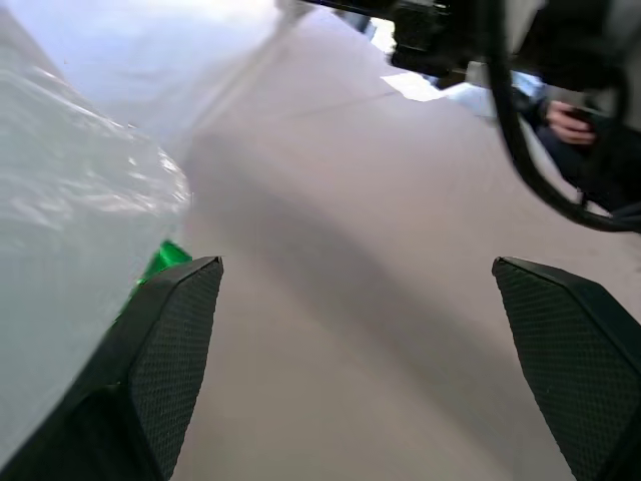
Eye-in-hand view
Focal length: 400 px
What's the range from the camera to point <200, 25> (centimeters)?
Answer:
Depth: 40.9cm.
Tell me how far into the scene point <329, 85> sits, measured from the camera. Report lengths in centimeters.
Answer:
The depth is 44.3cm.
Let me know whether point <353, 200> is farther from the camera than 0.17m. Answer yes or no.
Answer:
yes
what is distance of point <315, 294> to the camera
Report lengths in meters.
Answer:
Around 0.225m.
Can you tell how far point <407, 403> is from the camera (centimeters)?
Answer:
I'd estimate 19.4cm.
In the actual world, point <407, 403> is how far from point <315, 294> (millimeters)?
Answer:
Just about 74mm.
